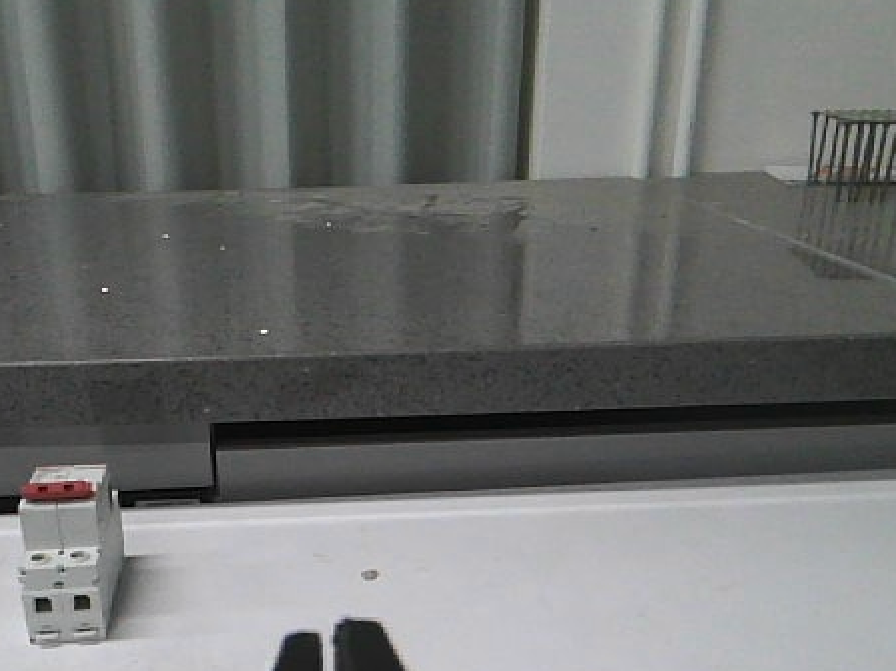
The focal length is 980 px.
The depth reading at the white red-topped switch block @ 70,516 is 452 mm.
